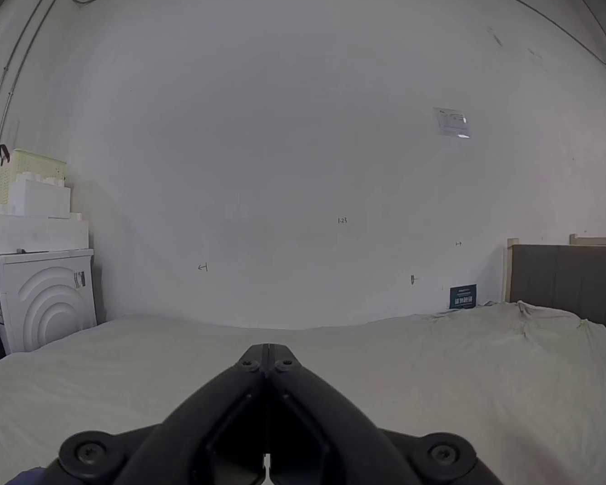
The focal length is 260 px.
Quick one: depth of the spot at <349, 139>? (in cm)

Depth: 115 centimetres.

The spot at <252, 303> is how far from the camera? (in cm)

Estimated at 114 centimetres.

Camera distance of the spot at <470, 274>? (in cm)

Roughly 118 centimetres.

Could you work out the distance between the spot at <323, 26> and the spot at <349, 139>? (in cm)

About 75 centimetres.

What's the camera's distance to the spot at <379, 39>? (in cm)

I'd say 115 centimetres.

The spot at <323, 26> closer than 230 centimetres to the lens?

yes

